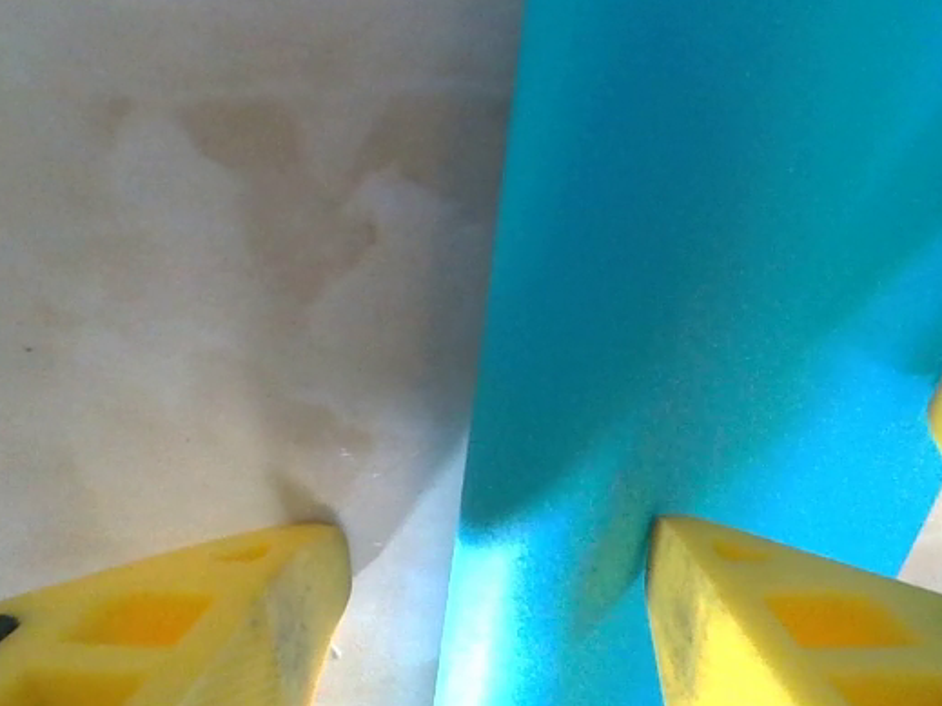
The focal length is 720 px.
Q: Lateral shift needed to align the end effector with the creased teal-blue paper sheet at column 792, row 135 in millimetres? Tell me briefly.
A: Around 34 mm to the right.
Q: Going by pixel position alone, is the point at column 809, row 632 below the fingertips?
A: Yes.
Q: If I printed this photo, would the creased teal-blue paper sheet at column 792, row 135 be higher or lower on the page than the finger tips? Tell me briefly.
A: In the photo, the creased teal-blue paper sheet at column 792, row 135 appears higher than the finger tips.
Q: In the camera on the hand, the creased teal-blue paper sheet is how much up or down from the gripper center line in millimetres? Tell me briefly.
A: About 52 mm up.
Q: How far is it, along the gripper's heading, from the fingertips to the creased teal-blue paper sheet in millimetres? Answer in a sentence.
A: I'd say 10 mm.
